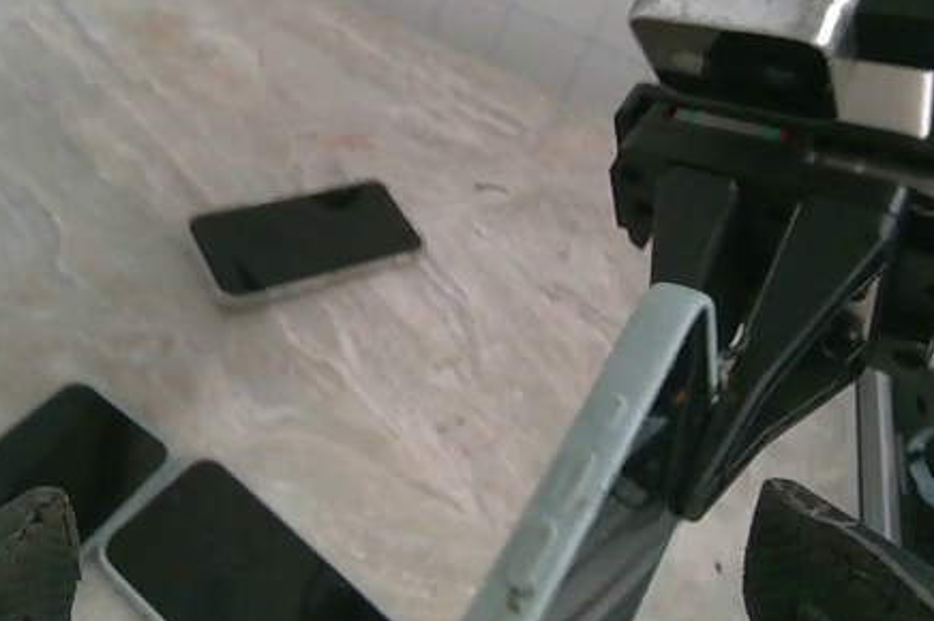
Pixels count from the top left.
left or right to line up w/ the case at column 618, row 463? The side of the gripper that the case at column 618, row 463 is on is the right.
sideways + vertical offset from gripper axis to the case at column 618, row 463 Aligning the claw with the case at column 618, row 463 in the tool frame takes 3.4 centimeters right and 2.2 centimeters down.
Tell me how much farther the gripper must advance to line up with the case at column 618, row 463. The approach depth from the fingertips to the case at column 618, row 463 is about 3.6 centimeters.
